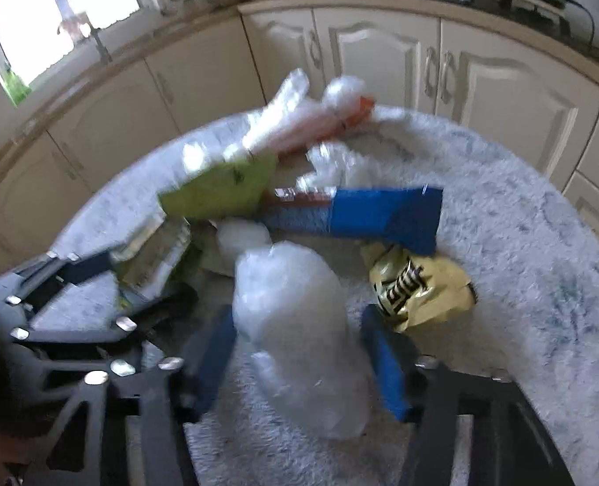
### How much distance lies between the surface at (370, 125) and the surface at (109, 301), point to point?
[A] 123 millimetres
[B] 249 millimetres
[B] 249 millimetres

### how far is it the surface at (189, 260) to the surface at (492, 354)
[A] 110 millimetres
[B] 170 millimetres
[B] 170 millimetres

### which one is more distant the surface at (329, 362) or the surface at (189, 260)
[A] the surface at (329, 362)
[B] the surface at (189, 260)
[B] the surface at (189, 260)

### Q: distance between the surface at (397, 26) and the surface at (329, 362)?
[A] 1375 millimetres
[B] 2651 millimetres
[C] 713 millimetres
[C] 713 millimetres

### How far back from the lens is the surface at (109, 301)?
[A] 158 millimetres
[B] 366 millimetres
[C] 240 millimetres
[A] 158 millimetres

